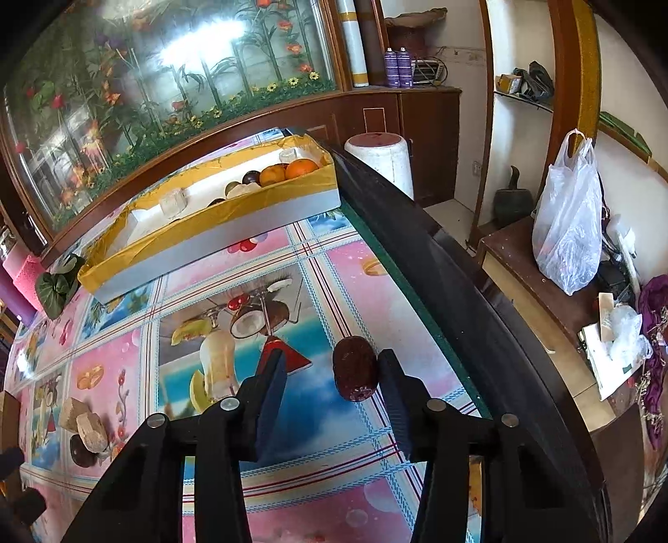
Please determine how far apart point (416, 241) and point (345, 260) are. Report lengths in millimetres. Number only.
52
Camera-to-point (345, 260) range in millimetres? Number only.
181
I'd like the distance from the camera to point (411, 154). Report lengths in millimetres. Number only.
1136
